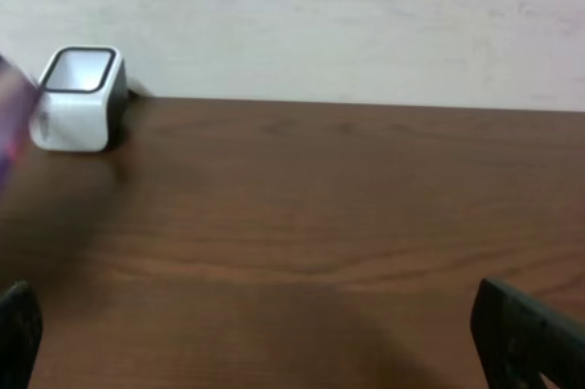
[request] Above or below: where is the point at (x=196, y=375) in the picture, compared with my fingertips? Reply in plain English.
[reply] The point at (x=196, y=375) appears below the fingertips in the picture.
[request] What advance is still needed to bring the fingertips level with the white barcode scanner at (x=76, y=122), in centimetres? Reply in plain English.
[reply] Ignoring sideways offset, the white barcode scanner at (x=76, y=122) is ahead of the fingertips along the tool axis by 35.7 centimetres.
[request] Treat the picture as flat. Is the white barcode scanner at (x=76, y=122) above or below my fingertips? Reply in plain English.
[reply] In the picture, the white barcode scanner at (x=76, y=122) is above the fingertips.
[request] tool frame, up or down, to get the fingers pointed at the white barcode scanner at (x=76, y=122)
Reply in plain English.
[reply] To aim directly at the white barcode scanner at (x=76, y=122), the end effector must shift, in its own frame, down.
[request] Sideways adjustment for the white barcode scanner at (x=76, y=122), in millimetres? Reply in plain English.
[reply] Taken left-right from the claw, the white barcode scanner at (x=76, y=122) is located 187 millimetres left.
